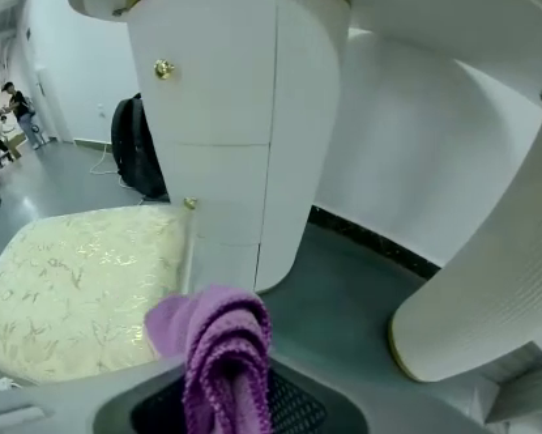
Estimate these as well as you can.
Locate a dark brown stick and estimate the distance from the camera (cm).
I don't see a dark brown stick.
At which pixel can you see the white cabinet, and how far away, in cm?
(231, 119), 25.7 cm
